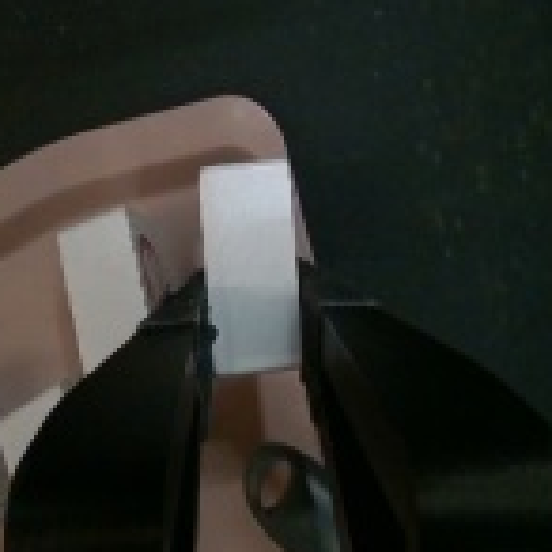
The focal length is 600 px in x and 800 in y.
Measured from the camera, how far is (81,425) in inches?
3.24

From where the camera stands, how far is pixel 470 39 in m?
0.201

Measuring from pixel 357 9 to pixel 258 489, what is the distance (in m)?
0.122

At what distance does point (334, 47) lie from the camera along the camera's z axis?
0.201 metres

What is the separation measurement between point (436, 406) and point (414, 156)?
12.4 centimetres

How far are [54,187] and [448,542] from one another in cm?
15.7

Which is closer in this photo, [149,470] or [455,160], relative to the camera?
[149,470]

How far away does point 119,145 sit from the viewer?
0.629 feet

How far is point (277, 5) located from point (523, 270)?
0.105 m

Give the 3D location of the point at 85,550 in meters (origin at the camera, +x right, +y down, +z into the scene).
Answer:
(-0.023, 0.025, 0.072)

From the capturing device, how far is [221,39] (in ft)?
0.660

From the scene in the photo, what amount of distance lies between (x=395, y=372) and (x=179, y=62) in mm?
135

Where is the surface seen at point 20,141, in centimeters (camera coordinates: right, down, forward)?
(-9.0, -3.5, 20.0)

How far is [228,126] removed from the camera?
0.627 feet

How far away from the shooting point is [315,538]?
0.168m

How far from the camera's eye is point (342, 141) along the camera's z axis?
200mm

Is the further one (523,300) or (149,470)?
(523,300)

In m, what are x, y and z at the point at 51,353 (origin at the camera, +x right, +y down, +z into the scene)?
(-0.076, 0.020, 0.198)

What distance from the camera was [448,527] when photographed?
0.074m

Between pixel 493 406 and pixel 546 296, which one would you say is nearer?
pixel 493 406

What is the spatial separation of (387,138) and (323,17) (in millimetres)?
38
